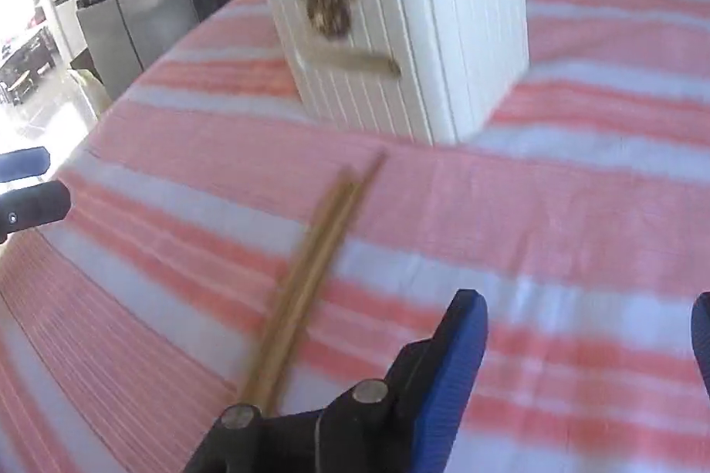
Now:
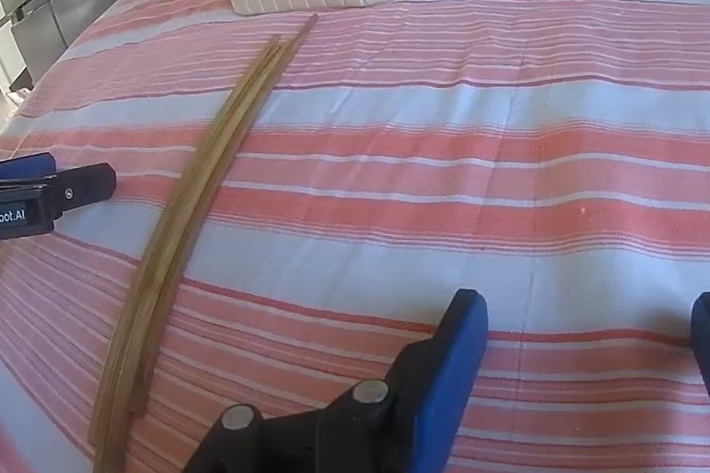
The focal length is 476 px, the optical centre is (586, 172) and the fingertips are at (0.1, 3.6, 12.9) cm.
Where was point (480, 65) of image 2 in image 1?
[538, 252]
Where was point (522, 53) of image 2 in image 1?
[577, 243]
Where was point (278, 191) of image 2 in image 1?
[360, 358]
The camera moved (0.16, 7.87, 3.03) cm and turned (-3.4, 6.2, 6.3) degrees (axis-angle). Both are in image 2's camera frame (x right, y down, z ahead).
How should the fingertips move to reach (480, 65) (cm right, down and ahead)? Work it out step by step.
Same point in image 1: (538, 252)
Lens distortion: small
With the camera's turn undone = (538, 252) rotated by (3.4, -6.2, -6.3) degrees = (494, 232)
Parallax in y = 232 - 65 = 167 px
Pixels from centre = 232 - 172 = 60 px
Depth = (focal length · move down - pixels from centre · move ahead) / parallax = (476 · 7.87 - 60 · 3.03) / 167 = (3746.12 - 181.8) / 167 = 3564.32 / 167 = 21.3 cm
Right of the camera ≈ -5.0 cm
Down from the camera ≈ -5.0 cm
From the fingertips = (right, down, depth) - fingertips = (-5.0, -5.0, 21.3) - (0.1, 3.6, 12.9) = (-5.1, -8.6, 8.4) cm
Between the fingers? no
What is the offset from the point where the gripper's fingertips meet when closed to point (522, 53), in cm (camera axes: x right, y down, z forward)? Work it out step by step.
Same point in image 1: (577, 243)
Lens distortion: small
With the camera's turn undone = (577, 243) rotated by (3.4, -6.2, -6.3) degrees = (532, 218)
Parallax in y = 218 - 53 = 165 px
Pixels from centre = 218 - 172 = 46 px
Depth = (focal length · move down - pixels from centre · move ahead) / parallax = (476 · 7.87 - 46 · 3.03) / 165 = (3746.12 - 139.38) / 165 = 3606.74 / 165 = 21.9 cm
Right of the camera ≈ -3.0 cm
Down from the camera ≈ -5.7 cm
From the fingertips = (right, down, depth) - fingertips = (-3.0, -5.7, 21.9) - (0.1, 3.6, 12.9) = (-3.1, -9.3, 9.0) cm
Between the fingers? no
